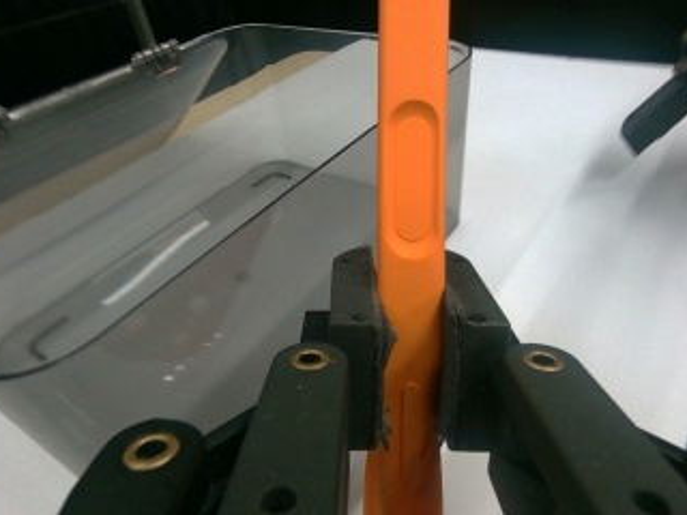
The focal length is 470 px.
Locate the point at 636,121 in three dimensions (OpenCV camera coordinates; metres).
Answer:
(0.166, -0.077, 0.258)

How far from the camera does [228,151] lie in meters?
0.336

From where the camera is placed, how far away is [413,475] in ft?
0.289

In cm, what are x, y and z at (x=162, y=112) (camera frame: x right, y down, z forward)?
(-11.1, -8.9, 28.9)

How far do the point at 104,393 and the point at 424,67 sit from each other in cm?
10.0

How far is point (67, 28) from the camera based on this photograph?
1.449m

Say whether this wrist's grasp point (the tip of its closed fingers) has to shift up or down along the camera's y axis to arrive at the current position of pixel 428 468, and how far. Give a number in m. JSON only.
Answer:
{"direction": "down", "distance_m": 0.033}

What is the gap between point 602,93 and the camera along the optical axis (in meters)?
0.389

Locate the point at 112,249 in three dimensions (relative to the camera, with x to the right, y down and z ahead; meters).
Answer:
(-0.144, -0.005, 0.295)

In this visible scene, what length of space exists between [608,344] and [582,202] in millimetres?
109

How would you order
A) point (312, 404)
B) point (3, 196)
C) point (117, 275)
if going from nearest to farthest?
1. point (312, 404)
2. point (3, 196)
3. point (117, 275)

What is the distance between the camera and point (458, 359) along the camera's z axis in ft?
0.257

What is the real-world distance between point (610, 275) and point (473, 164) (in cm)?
12.9

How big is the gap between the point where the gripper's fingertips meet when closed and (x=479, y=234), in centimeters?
17.0

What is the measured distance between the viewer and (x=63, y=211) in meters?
0.269

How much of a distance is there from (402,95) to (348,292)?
37mm

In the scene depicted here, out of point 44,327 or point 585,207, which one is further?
point 585,207

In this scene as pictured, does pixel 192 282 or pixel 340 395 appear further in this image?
pixel 192 282

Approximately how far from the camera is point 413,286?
0.086m

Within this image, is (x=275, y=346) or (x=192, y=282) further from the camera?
(x=275, y=346)

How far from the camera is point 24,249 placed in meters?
0.263

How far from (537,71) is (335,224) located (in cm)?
37.0

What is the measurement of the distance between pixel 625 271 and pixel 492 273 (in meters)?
0.067

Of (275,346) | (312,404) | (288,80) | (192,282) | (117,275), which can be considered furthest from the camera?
(288,80)

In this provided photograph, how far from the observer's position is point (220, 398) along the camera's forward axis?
5.87 inches

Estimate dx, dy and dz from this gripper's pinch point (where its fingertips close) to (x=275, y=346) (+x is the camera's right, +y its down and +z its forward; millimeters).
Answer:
(-36, 24, 51)

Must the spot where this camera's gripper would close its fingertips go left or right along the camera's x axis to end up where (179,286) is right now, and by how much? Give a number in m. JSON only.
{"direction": "left", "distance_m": 0.053}
